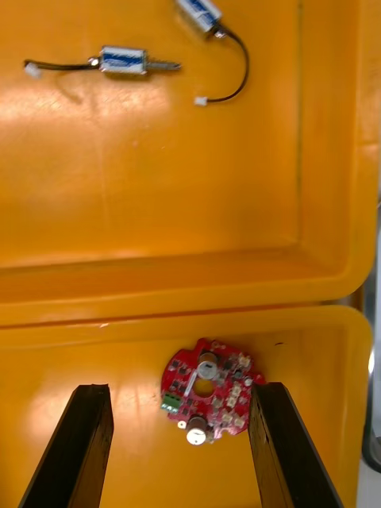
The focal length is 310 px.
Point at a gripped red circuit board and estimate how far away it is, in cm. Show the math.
Position in the image: (232, 376)
Edges: (188, 441), (227, 344)
Size in the image = √((227 − 188)² + (441 − 344)²) = 105 px
True size ≈ 8.8 cm
Depth = focal length × true size / size in the image = 310 × 8.8 / 105 = 26.0 cm
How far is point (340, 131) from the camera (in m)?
0.19
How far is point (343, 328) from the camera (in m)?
0.20
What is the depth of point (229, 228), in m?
0.25
